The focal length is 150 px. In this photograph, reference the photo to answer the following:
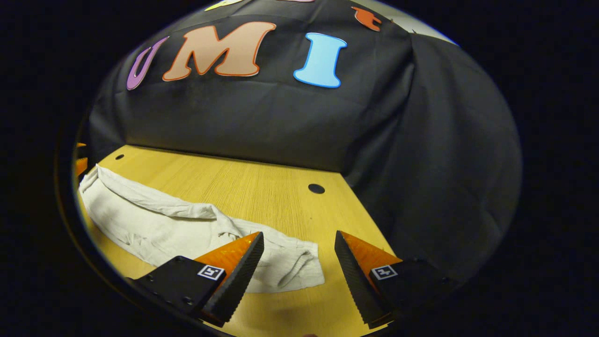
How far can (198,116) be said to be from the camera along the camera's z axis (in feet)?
1.30

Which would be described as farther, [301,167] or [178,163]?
[301,167]

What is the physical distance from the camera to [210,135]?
44.9 cm

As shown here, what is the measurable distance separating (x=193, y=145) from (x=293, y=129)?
38.4 centimetres

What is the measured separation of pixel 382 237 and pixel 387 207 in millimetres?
384

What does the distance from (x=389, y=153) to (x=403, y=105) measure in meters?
0.29

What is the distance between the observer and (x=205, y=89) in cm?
34.7

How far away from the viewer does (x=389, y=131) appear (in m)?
0.58

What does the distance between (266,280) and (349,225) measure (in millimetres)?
235

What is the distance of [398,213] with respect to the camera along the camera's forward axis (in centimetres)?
53.2

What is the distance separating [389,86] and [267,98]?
53.3 cm

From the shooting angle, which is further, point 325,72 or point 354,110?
point 354,110

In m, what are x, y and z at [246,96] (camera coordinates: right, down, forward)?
(-0.173, -0.278, 0.403)

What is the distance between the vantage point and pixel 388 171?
0.64 meters

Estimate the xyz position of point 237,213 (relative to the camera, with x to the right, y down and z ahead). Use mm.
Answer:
(-130, 96, 279)

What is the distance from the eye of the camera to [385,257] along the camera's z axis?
8.0 cm

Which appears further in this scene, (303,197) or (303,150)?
(303,150)

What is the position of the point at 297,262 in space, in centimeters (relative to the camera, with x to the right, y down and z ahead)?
(-0.4, 15.2, 18.7)

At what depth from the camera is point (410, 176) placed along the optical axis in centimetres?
52.2

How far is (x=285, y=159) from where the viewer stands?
0.55 metres

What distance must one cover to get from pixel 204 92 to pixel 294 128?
0.35 m
